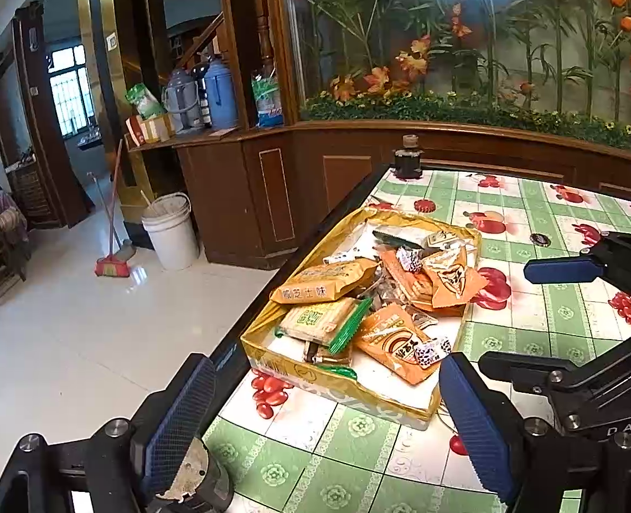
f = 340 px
the fruit-print tablecloth located at (343,500) camera distance ... 20.6 centimetres
farther target (the green-edged cracker pack located at (324,323), the red cap located at (424,205)) ... The red cap
the spot at pixel (162,8) camera distance ... 162.6 centimetres
depth reading for the spot at pixel (82,231) ... 276.8 centimetres
